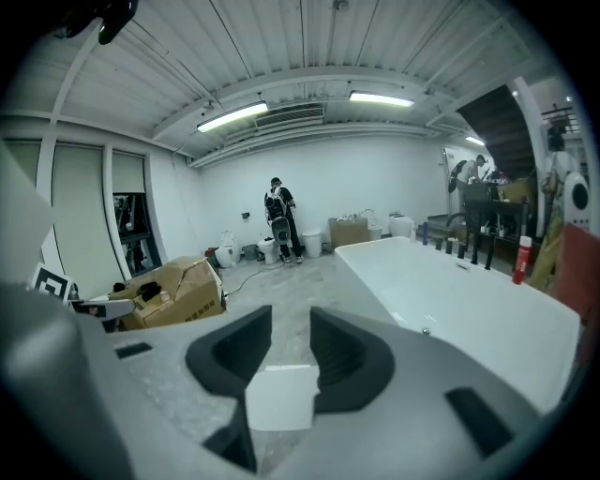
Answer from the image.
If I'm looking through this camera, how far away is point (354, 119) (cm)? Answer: roughly 247.7 cm
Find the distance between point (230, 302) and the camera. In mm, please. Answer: roughly 1578 mm
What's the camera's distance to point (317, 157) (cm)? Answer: roughly 286.3 cm
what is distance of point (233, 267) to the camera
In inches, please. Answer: roughly 110.6 in
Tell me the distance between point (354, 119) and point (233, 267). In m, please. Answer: roughly 4.239 m
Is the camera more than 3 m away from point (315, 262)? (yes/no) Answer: no
